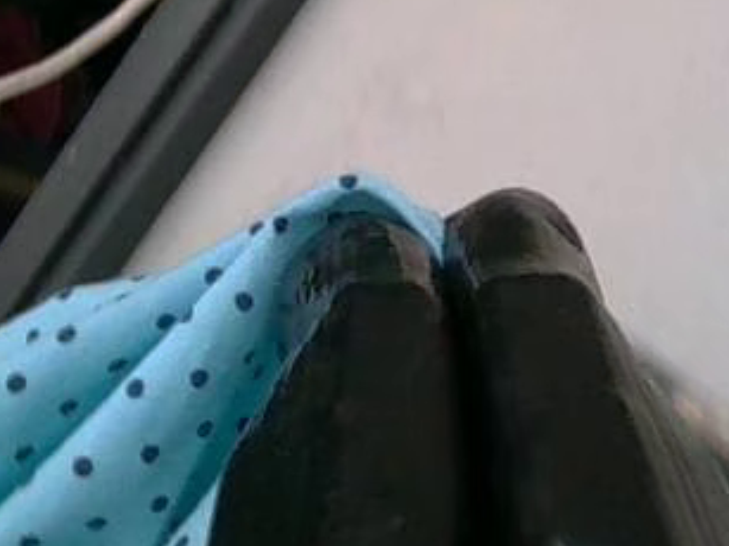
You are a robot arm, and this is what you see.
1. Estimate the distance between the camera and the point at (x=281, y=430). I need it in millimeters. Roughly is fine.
65 millimetres
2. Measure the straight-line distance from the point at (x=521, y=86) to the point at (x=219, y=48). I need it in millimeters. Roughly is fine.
270 millimetres
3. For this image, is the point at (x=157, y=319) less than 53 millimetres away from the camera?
no
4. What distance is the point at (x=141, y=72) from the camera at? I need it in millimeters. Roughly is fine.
813 millimetres
